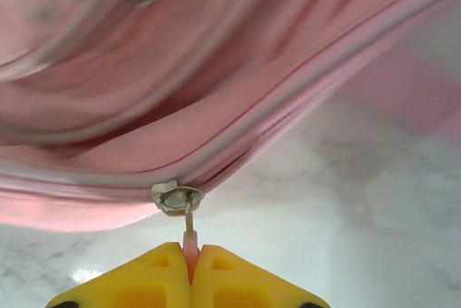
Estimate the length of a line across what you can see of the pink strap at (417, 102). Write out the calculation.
True size ~ 2.6 cm
Endpoints: (408, 124), (434, 68)
Size in the image = sqrt((434 - 408)**2 + (124 - 68)**2) = 62 px
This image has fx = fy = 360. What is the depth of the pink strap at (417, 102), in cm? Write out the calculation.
Distance = focal length * true size / size in the image = 360 * 2.6 / 62 = 15.1 cm
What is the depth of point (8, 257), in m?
0.200
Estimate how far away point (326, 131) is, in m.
0.159
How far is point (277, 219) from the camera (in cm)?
16.2
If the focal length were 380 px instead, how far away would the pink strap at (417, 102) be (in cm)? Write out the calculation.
Distance = focal length * true size / size in the image = 380 * 2.6 / 62 = 15.9 cm
